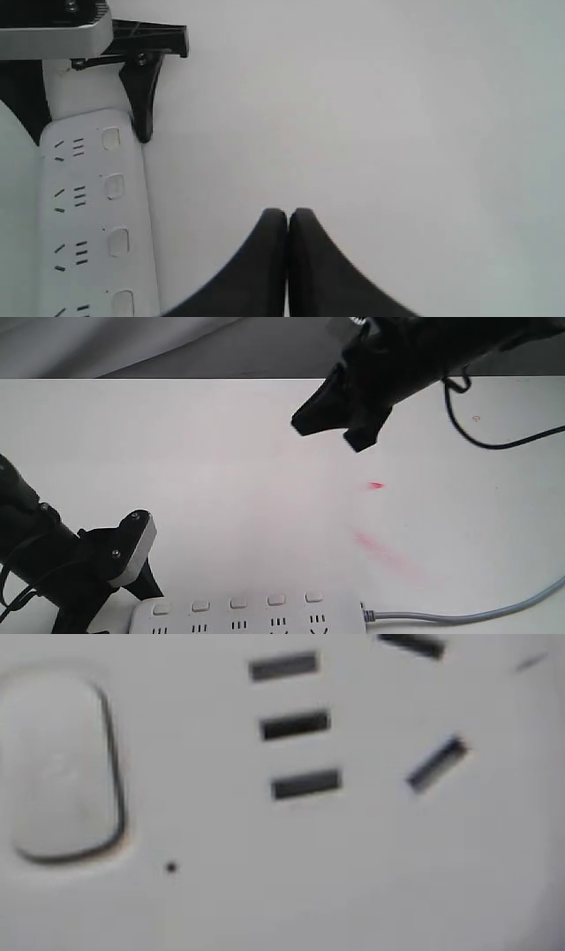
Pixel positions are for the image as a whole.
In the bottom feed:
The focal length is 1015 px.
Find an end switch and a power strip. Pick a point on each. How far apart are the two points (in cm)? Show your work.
End switch: at (61, 765), depth ≈ 10.2 cm
Power strip: at (249, 634), depth ≈ 10.7 cm
Gap in the image plane ≈ 2.3 cm
Depth gap = 10.7 − 10.2 = 0.5 cm
Straight-line distance = √(gap in the image plane² + depth gap²) = √(2.3² + 0.5²) = 2.4 cm
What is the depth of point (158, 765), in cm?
10.3
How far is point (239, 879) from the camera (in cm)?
10.2
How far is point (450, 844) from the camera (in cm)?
10.5
